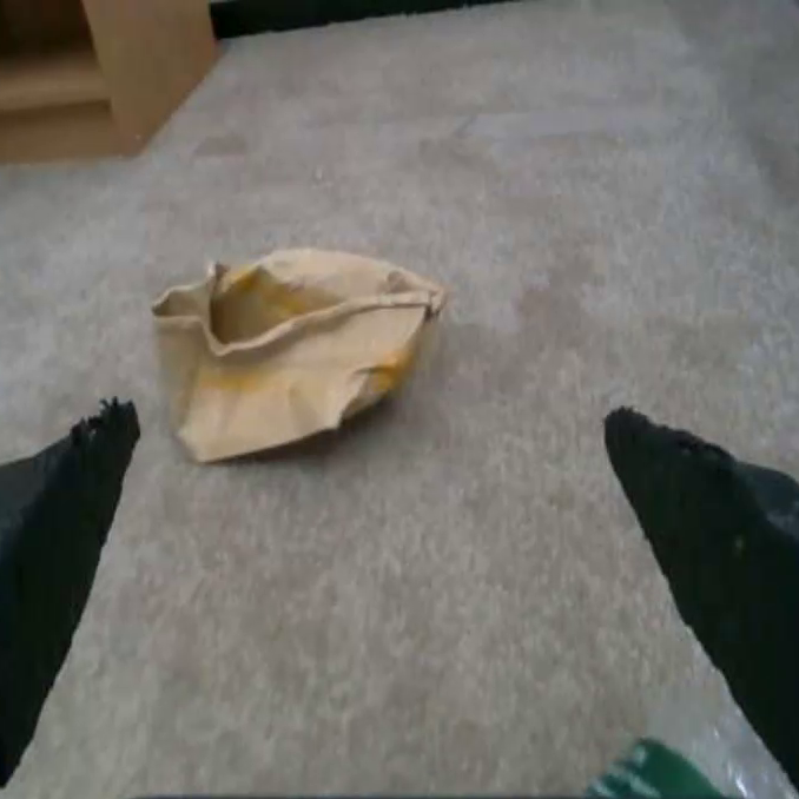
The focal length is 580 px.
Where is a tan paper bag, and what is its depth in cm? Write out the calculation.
Pixel: (286, 343)
Edge pixels: (162, 375), (438, 312)
Size in pixels = sqrt((438 - 162)^2 + (375 - 312)^2) = 283 px
True size ≈ 17.6 cm
Distance from the camera = focal length * true size / size in pixels = 580 * 17.6 / 283 = 36.1 cm
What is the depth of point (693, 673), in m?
0.255
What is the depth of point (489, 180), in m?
0.547
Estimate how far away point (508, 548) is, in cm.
30.2
